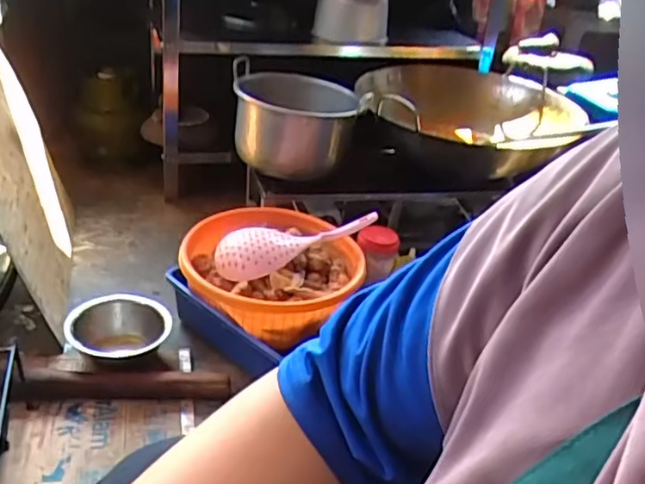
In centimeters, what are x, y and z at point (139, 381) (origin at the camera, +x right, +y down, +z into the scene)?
(-33.1, 25.3, 112.2)

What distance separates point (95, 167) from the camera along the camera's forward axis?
1700 millimetres

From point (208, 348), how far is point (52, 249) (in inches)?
16.58

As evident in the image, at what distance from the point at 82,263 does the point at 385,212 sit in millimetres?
761

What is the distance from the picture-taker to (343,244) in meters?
1.296

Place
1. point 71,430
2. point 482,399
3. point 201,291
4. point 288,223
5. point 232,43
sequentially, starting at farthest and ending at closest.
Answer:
point 232,43 → point 288,223 → point 201,291 → point 71,430 → point 482,399

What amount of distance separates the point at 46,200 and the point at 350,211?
73.6cm

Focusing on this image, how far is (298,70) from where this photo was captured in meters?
1.723

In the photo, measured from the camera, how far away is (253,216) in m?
1.354

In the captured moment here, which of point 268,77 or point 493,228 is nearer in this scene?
point 493,228

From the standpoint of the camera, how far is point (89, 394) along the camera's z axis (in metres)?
1.098

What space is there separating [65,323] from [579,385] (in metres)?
1.098

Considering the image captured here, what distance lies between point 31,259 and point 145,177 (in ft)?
1.864

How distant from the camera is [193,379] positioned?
1127 millimetres

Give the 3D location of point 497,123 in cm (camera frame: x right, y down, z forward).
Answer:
(50.0, -34.0, 183.2)

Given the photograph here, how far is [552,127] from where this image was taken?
5.561ft

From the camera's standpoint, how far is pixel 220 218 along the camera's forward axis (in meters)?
1.333

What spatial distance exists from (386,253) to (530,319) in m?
1.080

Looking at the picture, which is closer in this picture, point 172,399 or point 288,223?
point 172,399

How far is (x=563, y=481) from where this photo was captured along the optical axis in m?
0.213

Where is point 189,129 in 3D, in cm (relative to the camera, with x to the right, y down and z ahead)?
(-38.7, -32.8, 182.0)

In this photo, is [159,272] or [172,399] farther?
[159,272]

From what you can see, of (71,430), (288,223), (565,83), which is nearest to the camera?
(71,430)
